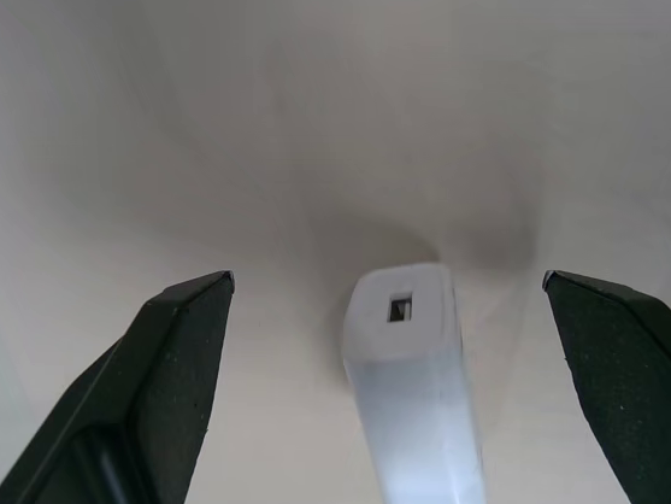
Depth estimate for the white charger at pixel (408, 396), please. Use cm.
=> Approximately 9.7 centimeters
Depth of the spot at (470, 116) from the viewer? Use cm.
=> Approximately 10.4 centimeters
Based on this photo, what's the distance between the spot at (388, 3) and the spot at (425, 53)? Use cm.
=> Approximately 1.3 centimeters
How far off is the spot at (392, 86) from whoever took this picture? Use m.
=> Approximately 0.104 meters
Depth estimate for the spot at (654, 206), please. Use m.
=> Approximately 0.105 meters
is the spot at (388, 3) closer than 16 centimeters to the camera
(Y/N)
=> Y
